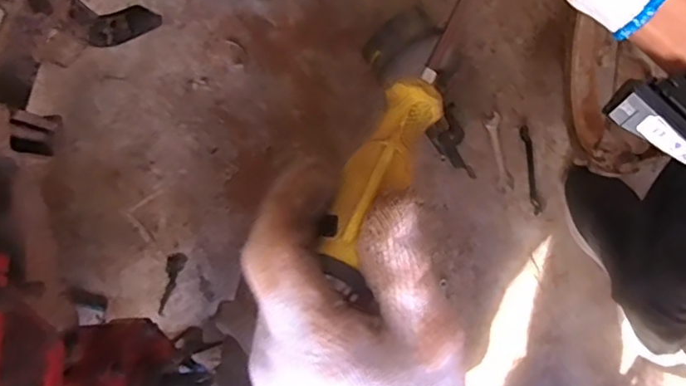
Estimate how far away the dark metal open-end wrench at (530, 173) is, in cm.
87.3
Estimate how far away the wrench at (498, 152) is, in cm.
88.1
